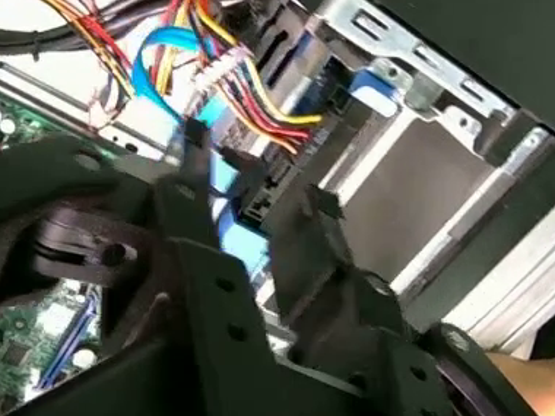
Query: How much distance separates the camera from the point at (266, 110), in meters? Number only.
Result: 0.203
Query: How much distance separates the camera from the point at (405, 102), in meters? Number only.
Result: 0.222
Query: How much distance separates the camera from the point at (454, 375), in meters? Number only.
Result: 0.113
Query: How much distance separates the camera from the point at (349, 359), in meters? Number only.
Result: 0.105
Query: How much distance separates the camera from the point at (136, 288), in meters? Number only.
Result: 0.105
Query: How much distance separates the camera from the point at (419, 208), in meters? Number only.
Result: 0.285
